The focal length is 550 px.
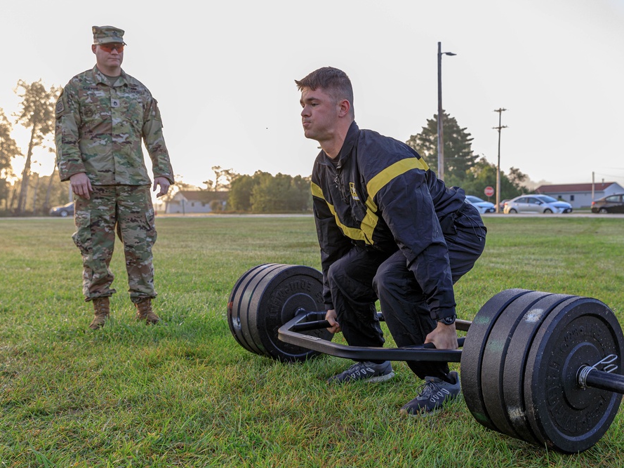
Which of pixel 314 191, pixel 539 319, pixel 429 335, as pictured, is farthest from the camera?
pixel 314 191

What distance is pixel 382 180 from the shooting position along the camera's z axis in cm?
252

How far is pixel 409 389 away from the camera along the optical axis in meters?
3.07

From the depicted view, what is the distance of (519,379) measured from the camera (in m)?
2.03

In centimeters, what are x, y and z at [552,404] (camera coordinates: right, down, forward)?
(93, 66, 211)

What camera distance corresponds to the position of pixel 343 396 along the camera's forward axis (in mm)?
2888

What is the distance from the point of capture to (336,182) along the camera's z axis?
2.88 m

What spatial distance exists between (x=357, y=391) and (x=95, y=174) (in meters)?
2.85

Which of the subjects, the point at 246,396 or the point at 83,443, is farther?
the point at 246,396

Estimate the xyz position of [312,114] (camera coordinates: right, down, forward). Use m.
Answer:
(0.00, -0.60, 2.76)

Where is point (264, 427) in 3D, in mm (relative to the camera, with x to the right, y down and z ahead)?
(-217, 883, 2519)

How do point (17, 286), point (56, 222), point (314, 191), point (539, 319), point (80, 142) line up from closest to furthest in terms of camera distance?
point (539, 319) → point (314, 191) → point (80, 142) → point (17, 286) → point (56, 222)

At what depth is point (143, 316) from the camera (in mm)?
4681

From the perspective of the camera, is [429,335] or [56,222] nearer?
[429,335]

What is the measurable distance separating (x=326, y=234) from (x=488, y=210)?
39311mm

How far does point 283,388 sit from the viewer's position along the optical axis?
3.02 m

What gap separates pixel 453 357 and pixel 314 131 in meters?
1.27

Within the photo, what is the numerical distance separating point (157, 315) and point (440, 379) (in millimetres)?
2897

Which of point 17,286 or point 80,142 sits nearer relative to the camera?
point 80,142

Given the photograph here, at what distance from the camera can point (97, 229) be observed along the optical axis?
455 cm

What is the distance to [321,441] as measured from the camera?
2.37 m

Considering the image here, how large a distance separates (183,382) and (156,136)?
2.58 metres

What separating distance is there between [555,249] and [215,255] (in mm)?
7125
